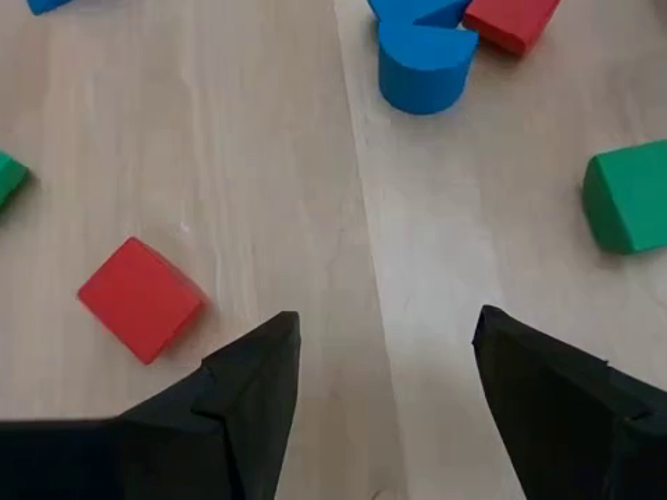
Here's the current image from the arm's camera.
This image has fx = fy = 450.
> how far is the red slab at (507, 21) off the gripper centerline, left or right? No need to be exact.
Something like 2 inches to the right.
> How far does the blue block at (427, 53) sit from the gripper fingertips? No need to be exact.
Distance is 4 inches.
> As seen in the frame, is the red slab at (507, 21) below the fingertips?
No.
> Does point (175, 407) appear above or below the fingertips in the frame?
Point (175, 407) appears below the fingertips in the frame.
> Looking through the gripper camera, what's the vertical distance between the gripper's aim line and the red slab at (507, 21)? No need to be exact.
That's 3 inches up, gripper frame.
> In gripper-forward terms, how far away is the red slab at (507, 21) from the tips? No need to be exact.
The red slab at (507, 21) is 4 inches ahead.
